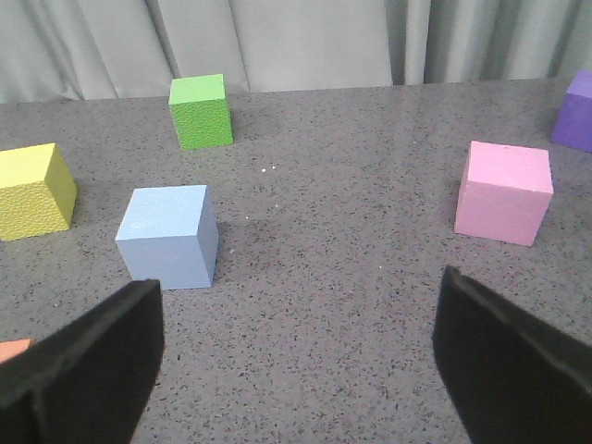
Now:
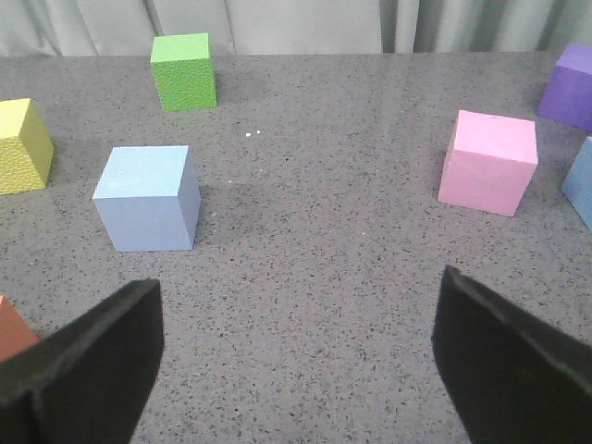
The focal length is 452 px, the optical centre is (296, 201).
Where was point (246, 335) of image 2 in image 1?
[266, 374]
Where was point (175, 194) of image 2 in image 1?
[194, 233]
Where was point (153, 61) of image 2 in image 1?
[171, 103]
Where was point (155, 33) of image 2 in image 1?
[173, 76]
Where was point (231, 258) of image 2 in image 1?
[250, 295]
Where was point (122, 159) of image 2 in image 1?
[143, 200]
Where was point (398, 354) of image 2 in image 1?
[420, 392]
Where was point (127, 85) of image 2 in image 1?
[146, 126]
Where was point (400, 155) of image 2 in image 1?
[414, 187]
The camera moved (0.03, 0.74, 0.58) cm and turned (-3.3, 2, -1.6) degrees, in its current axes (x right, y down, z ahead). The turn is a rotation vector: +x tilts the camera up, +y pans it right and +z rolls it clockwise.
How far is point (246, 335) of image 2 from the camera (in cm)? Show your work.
Match in image 1: (266, 374)
Lens distortion: small
Corrected for the turn = (266, 374) rotated by (3.3, -2, 1.6) degrees = (246, 344)
Parallax in y = 344 - 335 = 9 px, too small to triangulate
Depth by eye ≈ 31.3 cm
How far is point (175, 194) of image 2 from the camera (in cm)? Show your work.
Match in image 1: (194, 233)
Lens distortion: small
Corrected for the turn = (194, 233) rotated by (3.3, -2, 1.6) degrees = (177, 204)
Parallax in y = 204 - 194 = 10 px
Pixels from centre = 204 - 201 = 3 px
Depth = (focal length * move down - pixels from centre * move ahead) / parallax = (452 * 0.74 - 3 * 0.58) / 10 = (334.48 - 1.74) / 10 = 332.74 / 10 = 33.3 cm
